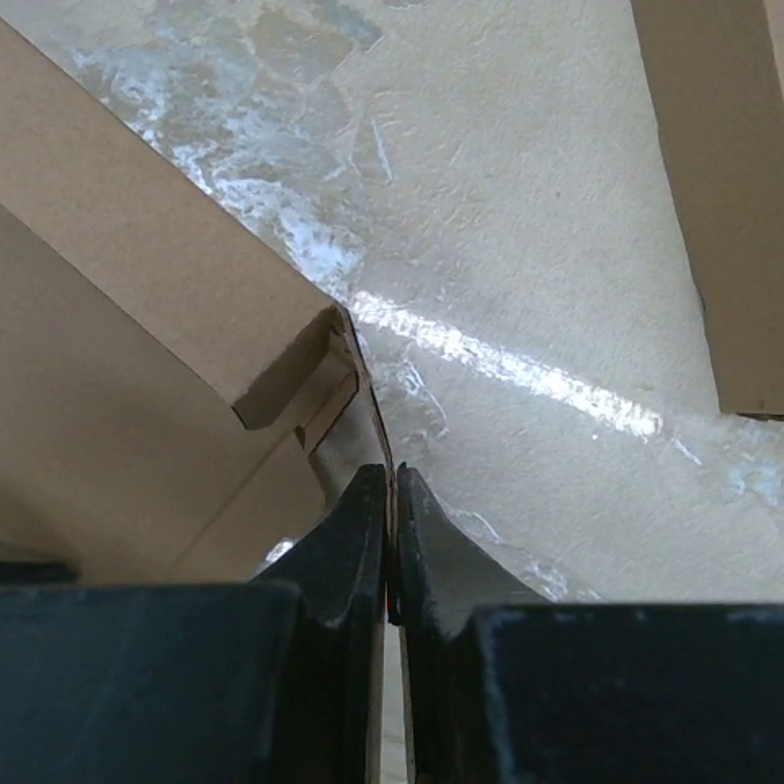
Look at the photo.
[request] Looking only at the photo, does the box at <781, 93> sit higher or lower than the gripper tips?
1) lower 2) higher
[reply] 2
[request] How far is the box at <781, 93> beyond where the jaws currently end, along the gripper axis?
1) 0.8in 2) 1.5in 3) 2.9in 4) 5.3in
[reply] 3
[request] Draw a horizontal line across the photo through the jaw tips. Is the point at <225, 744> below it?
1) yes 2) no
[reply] 1
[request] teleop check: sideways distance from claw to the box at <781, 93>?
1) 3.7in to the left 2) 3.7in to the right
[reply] 2
